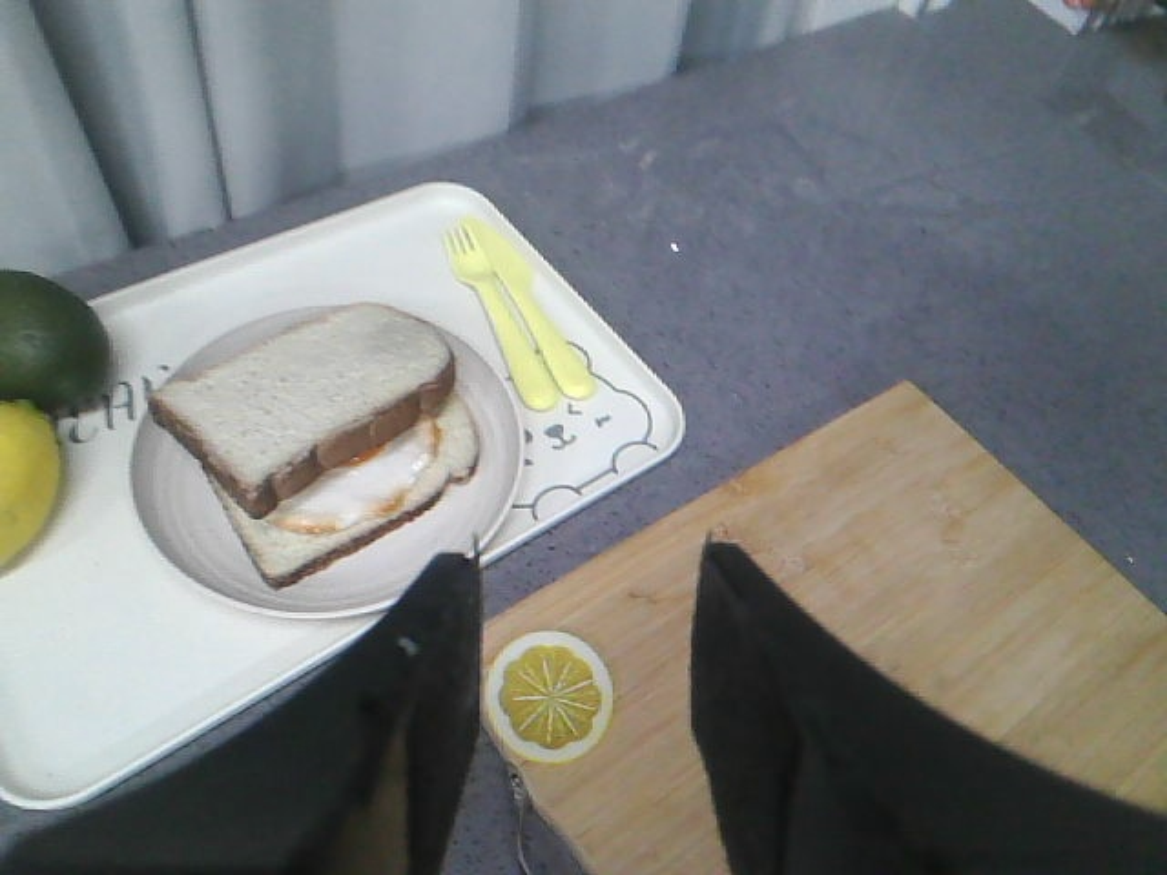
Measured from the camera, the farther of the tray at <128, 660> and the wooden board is the wooden board.
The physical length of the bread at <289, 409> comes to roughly 139 mm.
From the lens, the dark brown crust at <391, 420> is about 446 mm away.
